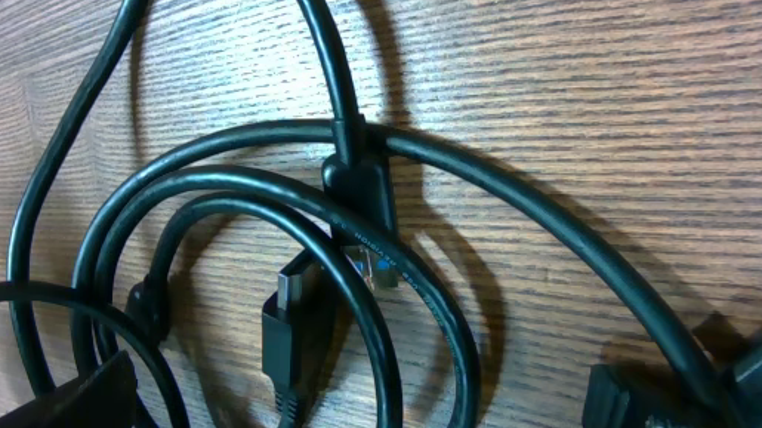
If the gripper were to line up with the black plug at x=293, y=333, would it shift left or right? Left
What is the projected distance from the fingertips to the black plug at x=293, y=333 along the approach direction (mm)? 20 millimetres
